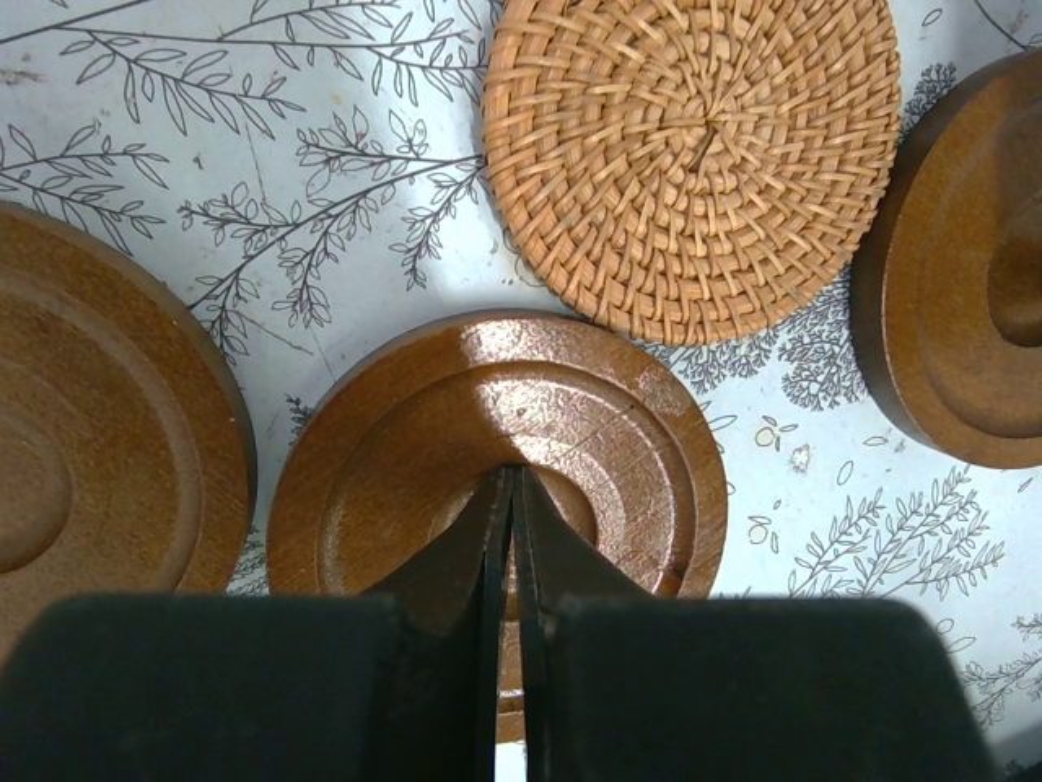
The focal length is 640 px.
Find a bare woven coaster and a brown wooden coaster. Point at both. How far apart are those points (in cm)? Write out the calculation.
Bare woven coaster: at (689, 150), depth ≈ 13.8 cm
Brown wooden coaster: at (946, 284), depth ≈ 15.8 cm
Offset across the image ≈ 7.5 cm
Depth offset = 15.8 − 13.8 = 2.0 cm
Distance = √(offset across the image² + depth offset²) = √(7.5² + 2.0²) = 7.8 cm
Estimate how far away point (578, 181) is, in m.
0.133
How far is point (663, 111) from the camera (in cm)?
13.4
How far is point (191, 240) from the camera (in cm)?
12.7
